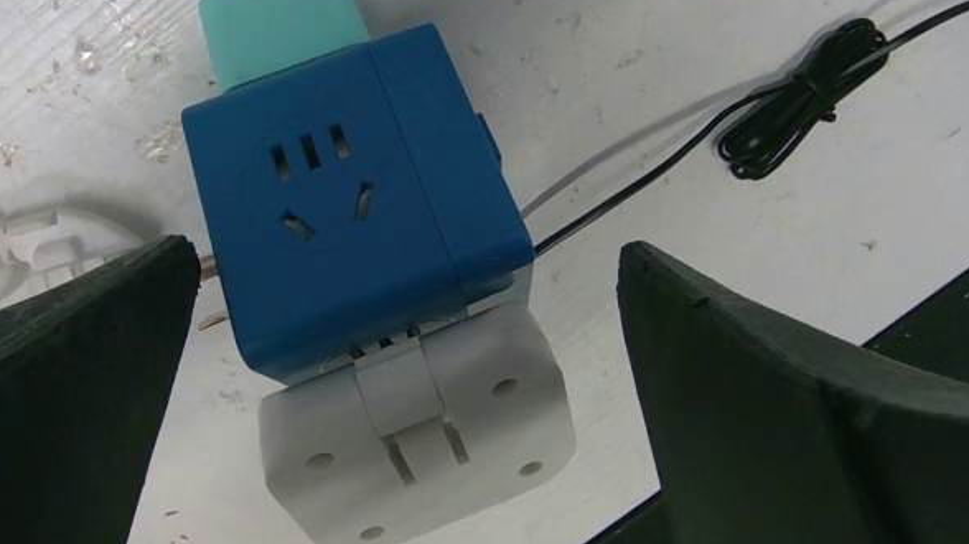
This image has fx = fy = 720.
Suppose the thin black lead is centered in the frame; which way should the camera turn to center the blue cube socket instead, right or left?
left
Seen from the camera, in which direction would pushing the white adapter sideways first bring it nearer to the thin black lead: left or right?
right
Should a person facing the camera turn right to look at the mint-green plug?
yes
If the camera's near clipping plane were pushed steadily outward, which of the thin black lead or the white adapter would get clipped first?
the white adapter
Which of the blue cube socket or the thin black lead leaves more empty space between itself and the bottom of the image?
the thin black lead
